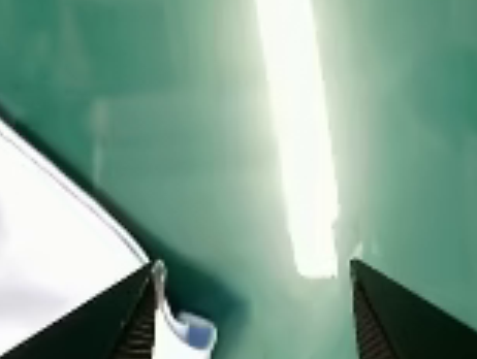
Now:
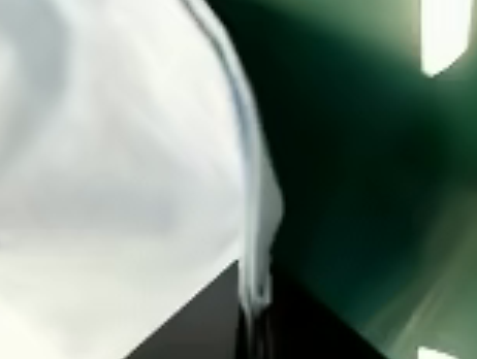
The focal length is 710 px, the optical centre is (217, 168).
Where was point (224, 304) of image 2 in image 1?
on the gripper
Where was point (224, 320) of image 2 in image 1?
on the gripper
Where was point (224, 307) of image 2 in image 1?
on the gripper
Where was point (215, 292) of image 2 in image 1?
on the gripper
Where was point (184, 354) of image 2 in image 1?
on the gripper
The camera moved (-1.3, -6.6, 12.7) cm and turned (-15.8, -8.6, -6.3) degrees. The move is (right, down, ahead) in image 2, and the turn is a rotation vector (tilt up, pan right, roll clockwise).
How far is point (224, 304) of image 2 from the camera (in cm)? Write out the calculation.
Match in image 1: it moves with the camera, so can't triangulate
Depth by eye ≈ 13.7 cm
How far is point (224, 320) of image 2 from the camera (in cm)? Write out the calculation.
Match in image 1: it moves with the camera, so can't triangulate
Depth by eye ≈ 13.0 cm
